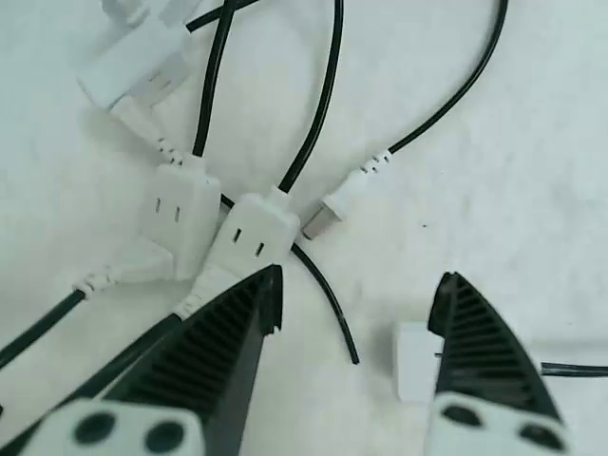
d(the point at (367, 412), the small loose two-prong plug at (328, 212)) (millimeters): 93
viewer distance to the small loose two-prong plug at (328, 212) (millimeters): 197
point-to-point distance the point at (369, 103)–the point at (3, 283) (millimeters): 216
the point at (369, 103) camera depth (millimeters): 204
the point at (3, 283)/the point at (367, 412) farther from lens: point at (3, 283)
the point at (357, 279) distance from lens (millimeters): 199
